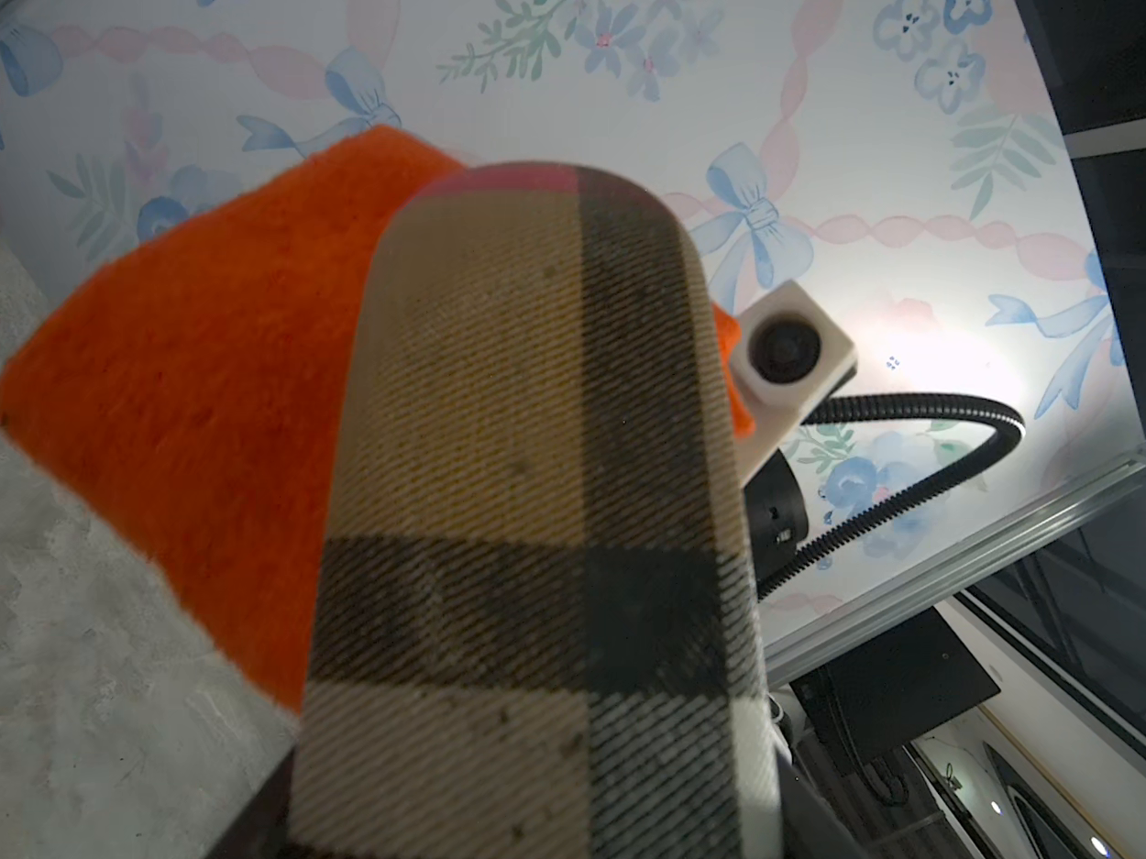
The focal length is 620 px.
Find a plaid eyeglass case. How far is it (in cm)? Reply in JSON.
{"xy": [534, 770], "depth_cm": 6.9}
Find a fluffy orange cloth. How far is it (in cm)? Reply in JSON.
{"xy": [173, 384], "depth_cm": 12.9}
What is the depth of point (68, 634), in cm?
46.3
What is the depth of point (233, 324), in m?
0.132
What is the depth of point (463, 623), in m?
0.074
